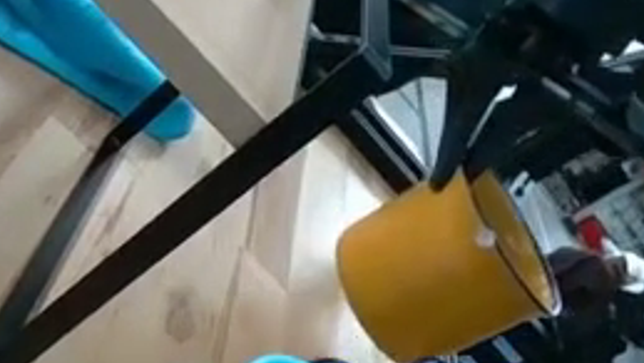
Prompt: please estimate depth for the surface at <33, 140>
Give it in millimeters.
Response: About 392 mm.

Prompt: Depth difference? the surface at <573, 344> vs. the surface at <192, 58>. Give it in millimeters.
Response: About 722 mm.

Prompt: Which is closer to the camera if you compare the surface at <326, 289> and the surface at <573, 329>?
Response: The surface at <326, 289>.

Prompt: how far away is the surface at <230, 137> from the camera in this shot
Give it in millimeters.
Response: About 218 mm.

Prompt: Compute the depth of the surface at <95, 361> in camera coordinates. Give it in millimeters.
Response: About 334 mm.

